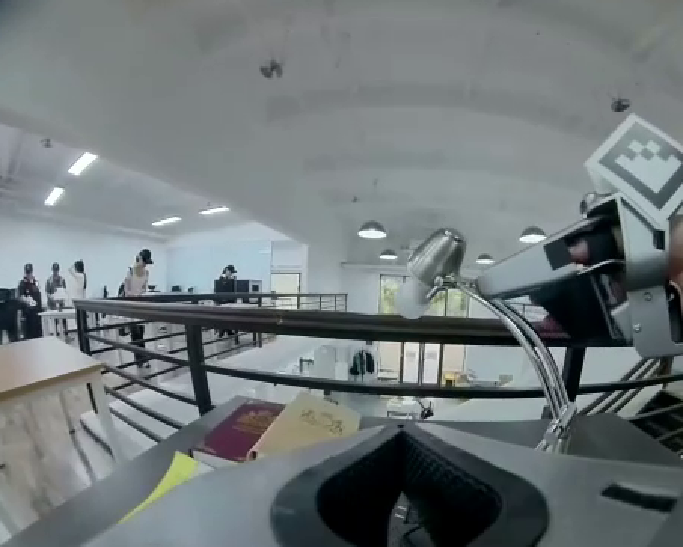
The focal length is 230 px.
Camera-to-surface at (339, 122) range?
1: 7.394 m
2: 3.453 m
2: 3.453 m
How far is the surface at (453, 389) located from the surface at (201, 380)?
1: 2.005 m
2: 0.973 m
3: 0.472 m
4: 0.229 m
2: 0.973 m
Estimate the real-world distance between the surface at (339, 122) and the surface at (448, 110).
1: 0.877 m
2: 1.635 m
2: 1.635 m
